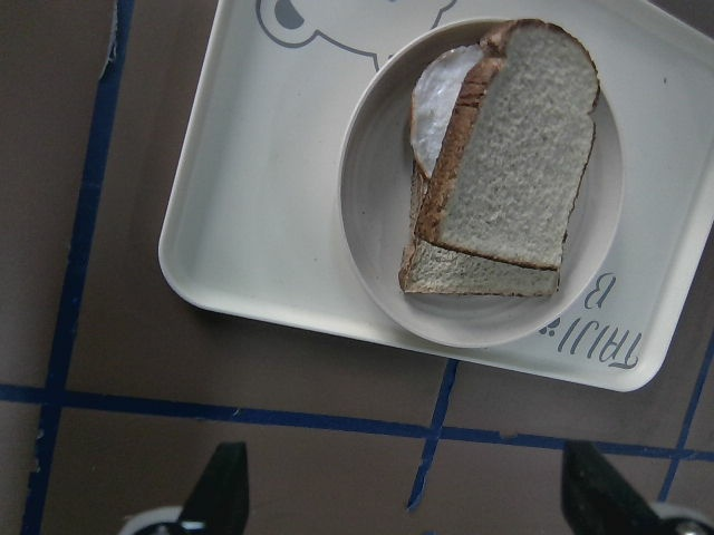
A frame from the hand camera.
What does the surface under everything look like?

It is a dark brownish surface marked with blue lines that cross each other.

Find the depth of the tray at column 245, row 213.

29.5 cm

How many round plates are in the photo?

There is one round plate.

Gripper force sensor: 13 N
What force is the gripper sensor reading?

The gripper force sensor reads 13 N.

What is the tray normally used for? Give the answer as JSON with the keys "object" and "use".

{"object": "tray", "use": "carrying or serving food and dishes"}

